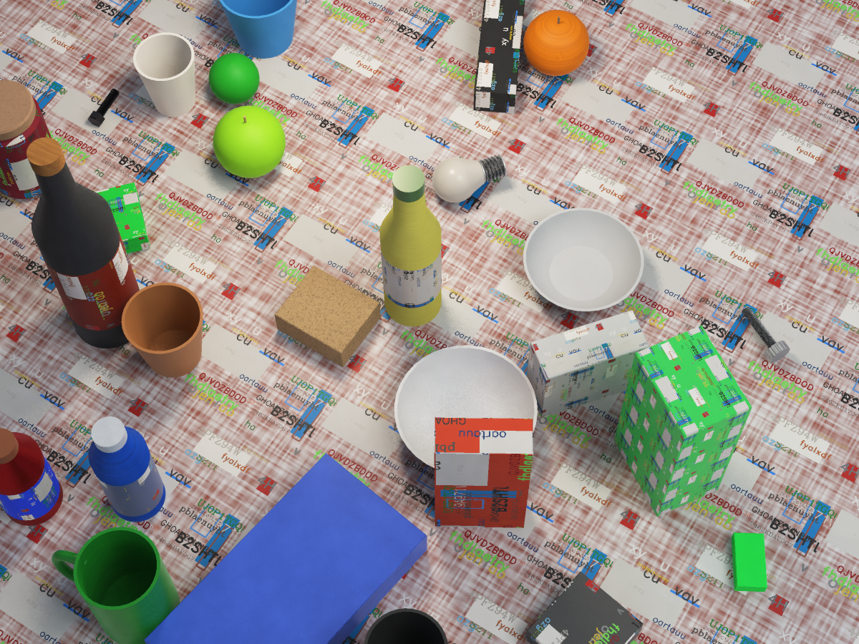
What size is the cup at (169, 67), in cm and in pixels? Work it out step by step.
Actual size ≈ 9.1 cm
Endpoints: (153, 35), (190, 109)
Size in pixels = √((190 - 153)² + (109 - 35)²) = 83 px
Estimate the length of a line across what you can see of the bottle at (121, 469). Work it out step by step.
Actual size ≈ 5.3 cm
Endpoints: (98, 481), (151, 455)
Size in pixels = √((151 - 98)² + (481 - 455)²) = 59 px
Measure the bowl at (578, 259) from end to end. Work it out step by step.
Actual size ≈ 12.5 cm
Endpoints: (523, 259), (643, 259)
Size in pixels = 643 - 523 = 120 px
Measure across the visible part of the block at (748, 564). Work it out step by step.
Actual size ≈ 5.5 cm
Endpoints: (747, 533), (750, 590)
Size in pixels = √((750 - 747)² + (590 - 533)²) = 57 px
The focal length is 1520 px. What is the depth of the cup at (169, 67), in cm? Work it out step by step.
Distance from the camera = focal length × actual size / size in pixels = 1520 × 9.1 / 83 = 166.7 cm
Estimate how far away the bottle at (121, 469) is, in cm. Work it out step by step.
Distance from the camera = focal length × actual size / size in pixels = 1520 × 5.3 / 59 = 136.5 cm
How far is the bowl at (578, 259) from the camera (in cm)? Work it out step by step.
Distance from the camera = focal length × actual size / size in pixels = 1520 × 12.5 / 120 = 158.3 cm
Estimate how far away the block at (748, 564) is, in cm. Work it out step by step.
Distance from the camera = focal length × actual size / size in pixels = 1520 × 5.5 / 57 = 146.7 cm
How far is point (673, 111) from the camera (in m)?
1.72
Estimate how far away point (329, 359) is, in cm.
156.8
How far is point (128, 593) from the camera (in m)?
1.45
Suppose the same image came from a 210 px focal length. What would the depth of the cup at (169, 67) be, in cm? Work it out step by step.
Distance from the camera = focal length × actual size / size in pixels = 210 × 9.1 / 83 = 23.0 cm
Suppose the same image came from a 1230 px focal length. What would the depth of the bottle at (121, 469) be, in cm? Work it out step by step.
Distance from the camera = focal length × actual size / size in pixels = 1230 × 5.3 / 59 = 110.5 cm
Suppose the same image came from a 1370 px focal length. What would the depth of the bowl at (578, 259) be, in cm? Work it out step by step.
Distance from the camera = focal length × actual size / size in pixels = 1370 × 12.5 / 120 = 142.7 cm
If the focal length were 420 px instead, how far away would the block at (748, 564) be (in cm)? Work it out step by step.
Distance from the camera = focal length × actual size / size in pixels = 420 × 5.5 / 57 = 40.5 cm
